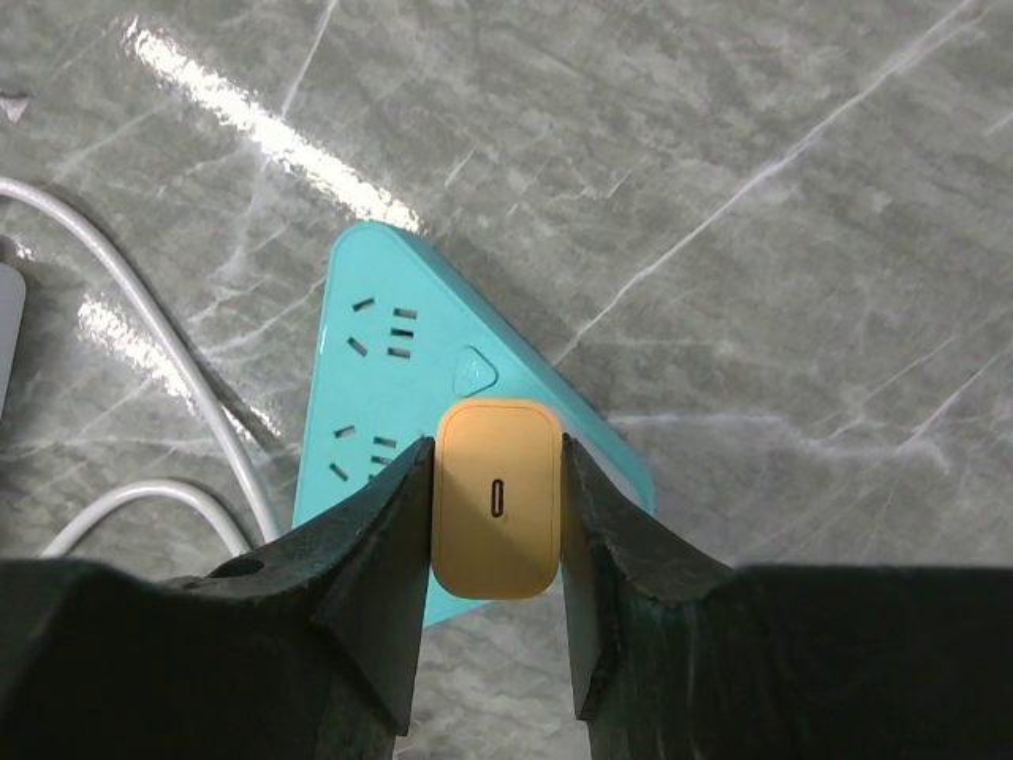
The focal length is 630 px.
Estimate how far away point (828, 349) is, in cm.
23.8
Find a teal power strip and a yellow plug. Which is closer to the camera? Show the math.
Teal power strip: at (413, 344), depth ≈ 19.8 cm
Yellow plug: at (497, 494), depth ≈ 13.3 cm
Compare the depths: 13.3 < 19.8
Answer: yellow plug
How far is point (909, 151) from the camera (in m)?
0.231
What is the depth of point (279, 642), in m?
0.054
